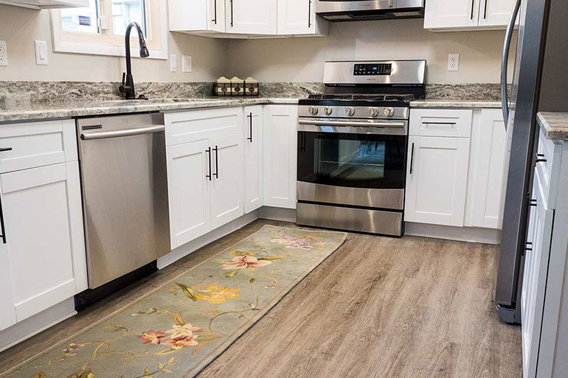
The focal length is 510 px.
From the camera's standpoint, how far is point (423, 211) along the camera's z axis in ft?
11.5

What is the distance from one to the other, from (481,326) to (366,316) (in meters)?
0.49

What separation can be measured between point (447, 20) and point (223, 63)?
6.23 ft

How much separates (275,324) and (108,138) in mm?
1119

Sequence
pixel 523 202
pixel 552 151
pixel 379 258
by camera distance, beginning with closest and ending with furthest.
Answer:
pixel 552 151
pixel 523 202
pixel 379 258

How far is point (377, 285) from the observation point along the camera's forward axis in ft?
8.79

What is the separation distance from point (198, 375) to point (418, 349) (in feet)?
2.84

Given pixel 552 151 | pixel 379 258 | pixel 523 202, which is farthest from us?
pixel 379 258

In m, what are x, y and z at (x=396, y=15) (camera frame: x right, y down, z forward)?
(0.81, -1.26, 3.74)

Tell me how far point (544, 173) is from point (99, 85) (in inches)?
96.7

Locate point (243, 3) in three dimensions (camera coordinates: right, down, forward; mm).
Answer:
(-306, -1386, 3839)

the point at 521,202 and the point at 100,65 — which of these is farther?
the point at 100,65

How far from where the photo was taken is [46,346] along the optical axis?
6.65 feet

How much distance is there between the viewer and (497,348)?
2040 mm

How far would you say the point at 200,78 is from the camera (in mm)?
4112

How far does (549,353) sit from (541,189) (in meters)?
0.50

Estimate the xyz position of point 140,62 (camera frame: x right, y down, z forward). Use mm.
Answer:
(-950, -840, 3395)

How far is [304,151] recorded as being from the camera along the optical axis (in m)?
3.70

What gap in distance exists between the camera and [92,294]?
2412 millimetres

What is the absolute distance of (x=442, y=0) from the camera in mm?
3425

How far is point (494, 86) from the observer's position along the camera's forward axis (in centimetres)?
365

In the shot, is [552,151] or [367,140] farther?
[367,140]

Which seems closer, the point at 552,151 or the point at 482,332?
the point at 552,151
